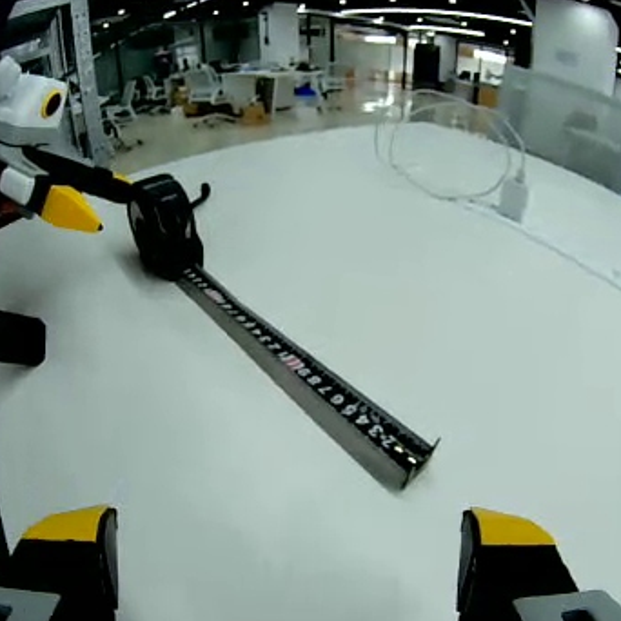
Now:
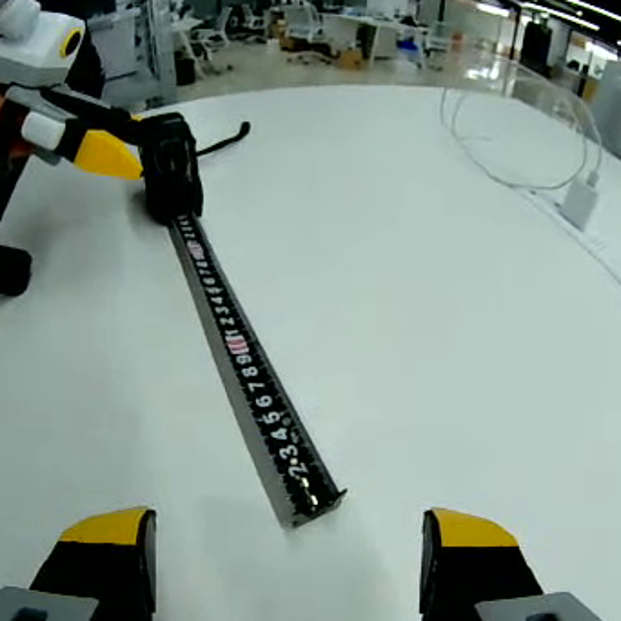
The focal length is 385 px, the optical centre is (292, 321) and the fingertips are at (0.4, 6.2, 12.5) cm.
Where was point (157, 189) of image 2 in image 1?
[158, 248]
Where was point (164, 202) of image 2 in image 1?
[170, 259]
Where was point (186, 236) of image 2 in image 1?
[200, 287]
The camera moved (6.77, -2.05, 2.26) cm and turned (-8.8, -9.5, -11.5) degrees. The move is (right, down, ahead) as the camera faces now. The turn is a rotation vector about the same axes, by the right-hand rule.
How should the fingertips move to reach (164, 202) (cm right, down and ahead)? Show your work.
Match in image 1: (170, 259)
Lens distortion: large, but it has little effect on this depth
Corrected for the turn = (170, 259) rotated by (8.8, 9.5, 11.5) degrees = (254, 183)
Disparity in x = 254 - 164 = 90 px
Pixels from centre = 254 - 292 = -38 px
Depth = (focal length × move right - pixels from centre × move ahead) / disparity = (385 × 6.77 - (-38) × 2.26) / 90 = (2606.45 - (-85.88)) / 90 = 2692.33 / 90 = 29.9 cm
Right of the camera ≈ -10.7 cm
Down from the camera ≈ -10.0 cm
From the fingertips = (right, down, depth) - fingertips = (-10.7, -10.0, 29.9) - (0.4, 6.2, 12.5) = (-11.1, -16.2, 17.4) cm
Between the fingers? no
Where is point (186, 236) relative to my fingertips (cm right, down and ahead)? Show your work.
Match in image 1: (200, 287)
Lens distortion: small
Corrected for the turn = (200, 287) rotated by (8.8, 9.5, 11.5) degrees = (278, 216)
Disparity in x = 278 - 186 = 92 px
Pixels from centre = 278 - 292 = -14 px
Depth = (focal length × move right - pixels from centre × move ahead) / disparity = (385 × 6.77 - (-14) × 2.26) / 92 = (2606.45 - (-31.64)) / 92 = 2638.09 / 92 = 28.7 cm
Right of the camera ≈ -8.3 cm
Down from the camera ≈ -6.6 cm
From the fingertips = (right, down, depth) - fingertips = (-8.3, -6.6, 28.7) - (0.4, 6.2, 12.5) = (-8.7, -12.8, 16.2) cm
Between the fingers? no
